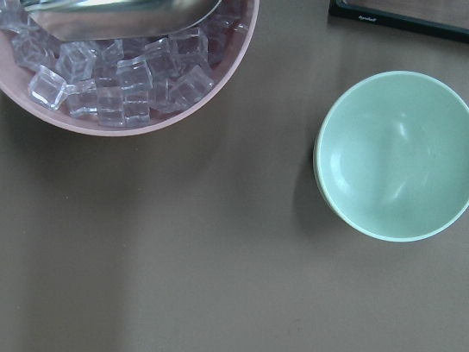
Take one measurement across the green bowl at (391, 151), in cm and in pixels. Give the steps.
Real size: about 13.4 cm
Opposite edges: (391, 72), (391, 241)
Size in the image = 241 - 72 = 169 px
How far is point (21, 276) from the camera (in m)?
0.358
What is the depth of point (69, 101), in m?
0.307
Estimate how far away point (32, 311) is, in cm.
35.9
